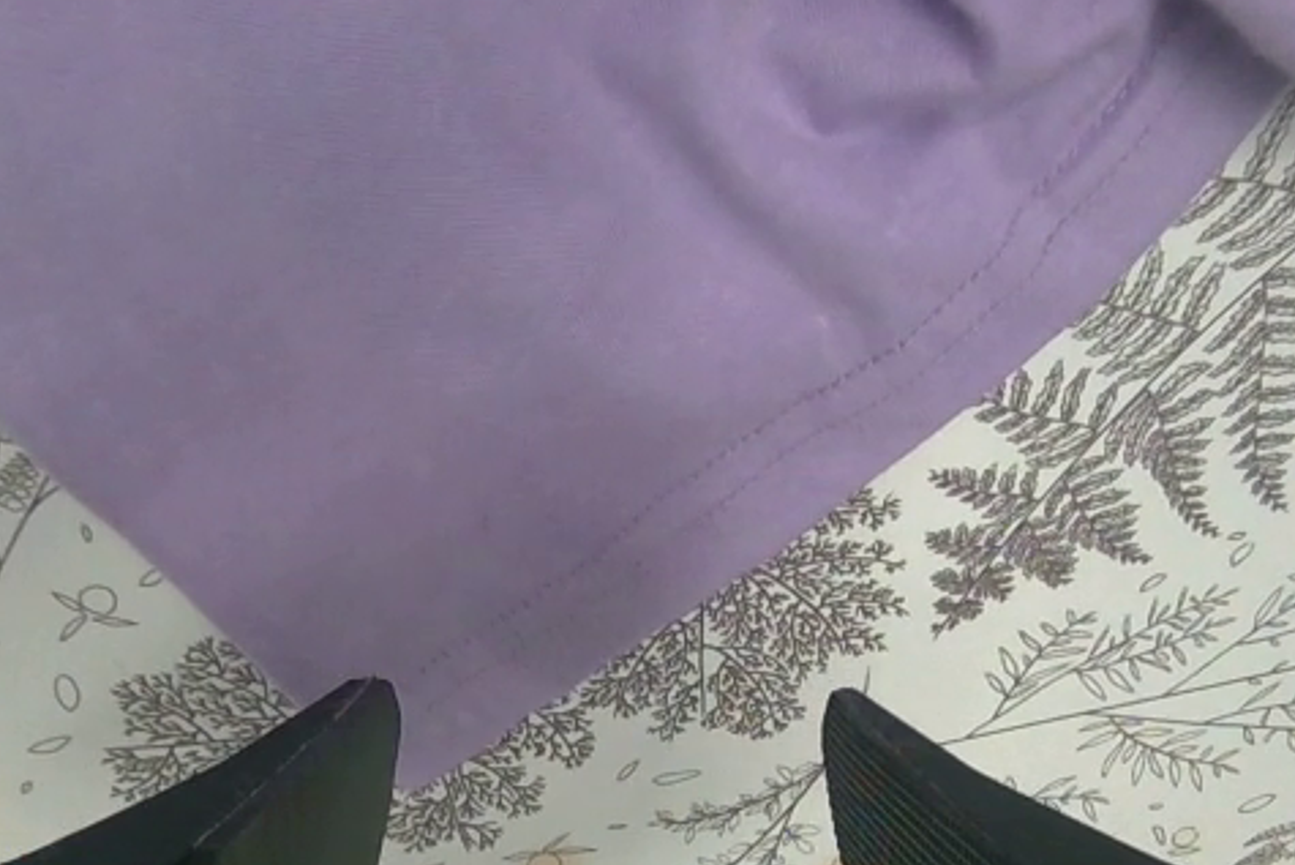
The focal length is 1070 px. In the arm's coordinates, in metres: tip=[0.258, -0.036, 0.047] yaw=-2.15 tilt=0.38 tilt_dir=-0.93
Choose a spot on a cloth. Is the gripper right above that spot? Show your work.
Cloth: pixel (459, 279)
Where the gripper would land: (575, 580)
Gap right in the picture ≈ -0.016 m
Gap up in the picture ≈ 0.050 m
Picture right, in the arm's axes = (cos(yaw), sin(yaw)) = (cos(-2.15), sin(-2.15)) = (-0.547, -0.837)
Picture up, in the arm's axes = (-sin(yaw), cos(yaw)) = (0.837, -0.547)
Move = gap right * picture right + gap up * picture up = -0.016 * (-0.547, -0.837) + 0.050 * (0.837, -0.547) = (0.051, -0.014) m
Target = tip + move = (0.258, -0.036) + (0.051, -0.014) = (0.309, -0.050) m
Distance to move = sqrt(0.051^2 + (-0.014)^2) = 0.053 m
Lined up (within 0.02 m)? 0.053 >= 0.02, so no
